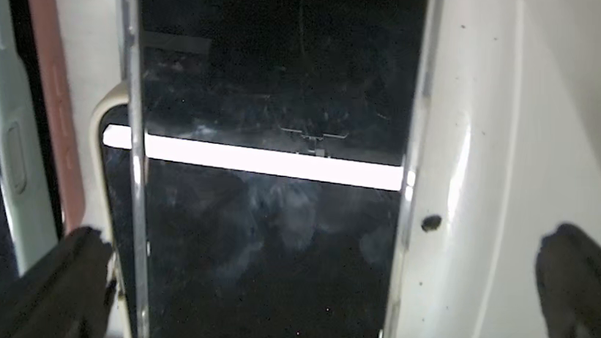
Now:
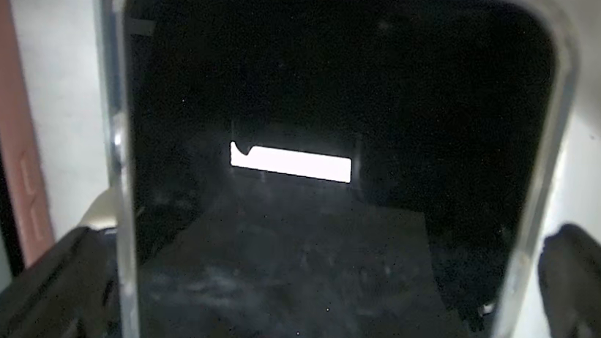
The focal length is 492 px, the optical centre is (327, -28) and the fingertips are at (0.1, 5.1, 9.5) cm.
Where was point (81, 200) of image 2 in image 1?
[98, 97]
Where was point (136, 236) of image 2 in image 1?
[142, 94]
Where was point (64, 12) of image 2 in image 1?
out of view
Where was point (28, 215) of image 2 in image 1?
[57, 111]
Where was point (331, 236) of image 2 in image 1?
[284, 89]
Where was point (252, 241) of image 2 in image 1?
[227, 96]
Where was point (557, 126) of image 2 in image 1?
out of view
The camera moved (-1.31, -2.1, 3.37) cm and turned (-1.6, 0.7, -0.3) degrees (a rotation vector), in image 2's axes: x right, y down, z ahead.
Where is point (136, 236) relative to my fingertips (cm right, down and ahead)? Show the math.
Match in image 1: (142, 94)
Lens distortion: small
Without the rotation = (142, 94) rotated by (1.6, -0.7, 0.3) degrees = (136, 79)
Disparity in y = 79 - 236 = -157 px
Pixels from centre = 79 - (-28) = 107 px
Depth = (focal length × move down - pixels from centre × move ahead) / disparity = (492 × (-2.1) - 107 × 3.37) / (-157) = (-1033.2 - 360.59) / (-157) = -1393.79 / (-157) = 8.9 cm
Right of the camera ≈ -3.4 cm
Down from the camera ≈ 4.4 cm
Offset = (right, down, depth) - fingertips = (-3.4, 4.4, 8.9) - (0.1, 5.1, 9.5) = (-3.5, -0.7, -0.6) cm
Between the fingers? maybe
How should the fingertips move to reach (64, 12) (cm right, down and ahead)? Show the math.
Match in image 1: out of view, so can't triangulate
Estimated depth ≈ 11.7 cm
Right of the camera = (x - centre x) × depth / focal length = (64 - 327) × 11.7 / 492 = -6.3 cm
Down from the camera = (y - centre y) × depth / focal length = (12 - (-28)) × 11.7 / 492 = 1.0 cm
Offset = (right, down, depth) - fingertips = (-6.3, 1.0, 11.7) - (0.1, 5.1, 9.5) = (-6.4, -4.1, 2.2) cm
Between the fingers? no
